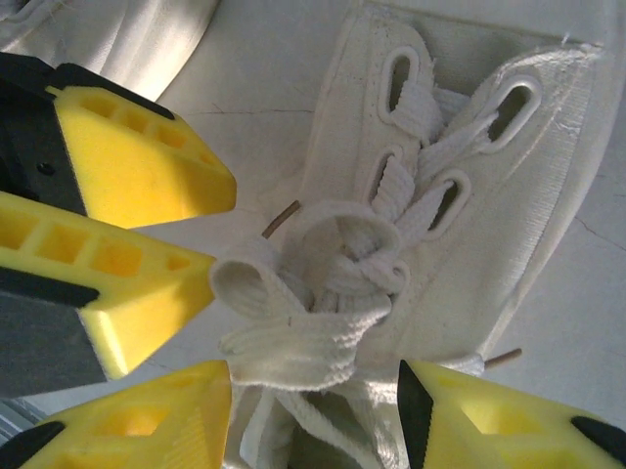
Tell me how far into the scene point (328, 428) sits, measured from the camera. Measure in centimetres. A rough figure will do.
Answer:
Point (328, 428) sits about 11 centimetres away.
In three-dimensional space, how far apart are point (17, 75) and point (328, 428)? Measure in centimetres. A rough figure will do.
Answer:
Around 14 centimetres, point to point.
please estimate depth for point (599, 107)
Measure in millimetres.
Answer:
Depth: 110 millimetres.
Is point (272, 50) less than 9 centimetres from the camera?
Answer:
Nope.
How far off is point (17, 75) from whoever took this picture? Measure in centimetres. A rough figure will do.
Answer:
Close to 11 centimetres.
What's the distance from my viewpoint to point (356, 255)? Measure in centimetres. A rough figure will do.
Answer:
Roughly 10 centimetres.
